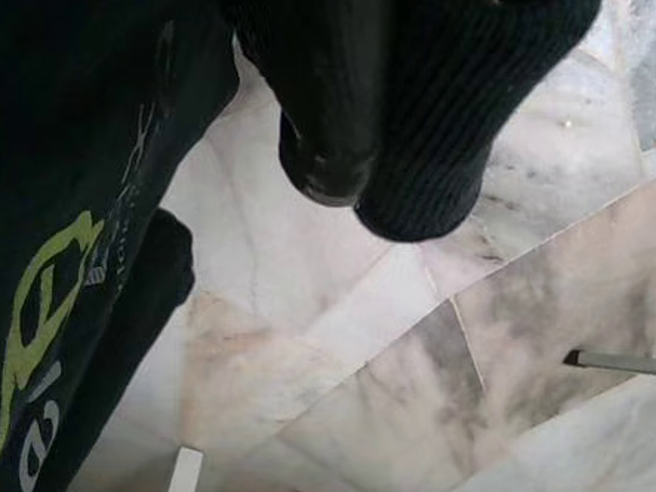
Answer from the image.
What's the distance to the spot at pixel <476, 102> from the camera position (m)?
0.073 metres
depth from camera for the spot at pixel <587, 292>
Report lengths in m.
0.828 metres
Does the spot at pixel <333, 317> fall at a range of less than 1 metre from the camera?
yes
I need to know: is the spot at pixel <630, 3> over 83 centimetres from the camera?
no
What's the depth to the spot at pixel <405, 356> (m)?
0.865 metres
